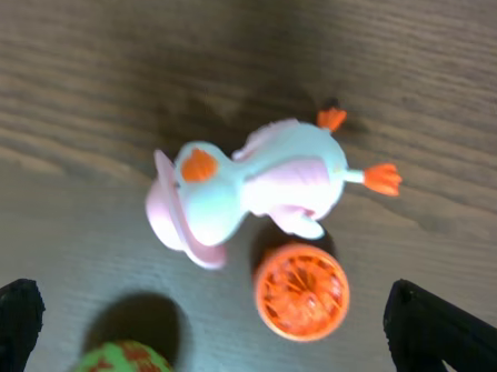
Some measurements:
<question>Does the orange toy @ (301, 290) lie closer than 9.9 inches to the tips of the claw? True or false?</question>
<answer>true</answer>
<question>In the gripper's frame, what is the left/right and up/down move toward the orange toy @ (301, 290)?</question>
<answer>2.1 inches to the right; 2.9 inches down</answer>
